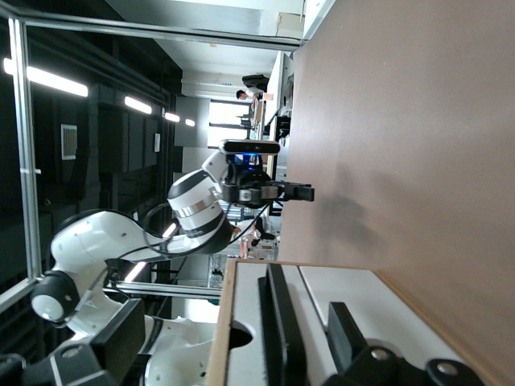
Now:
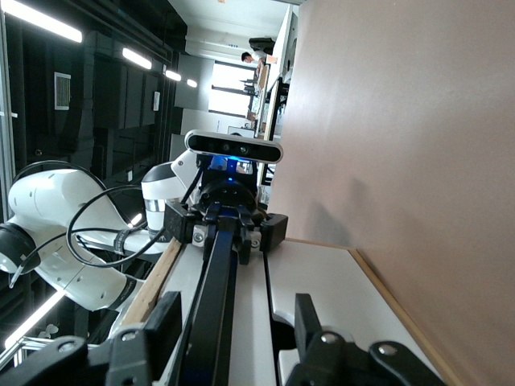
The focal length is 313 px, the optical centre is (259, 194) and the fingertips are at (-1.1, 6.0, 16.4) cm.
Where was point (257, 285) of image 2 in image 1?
[303, 298]
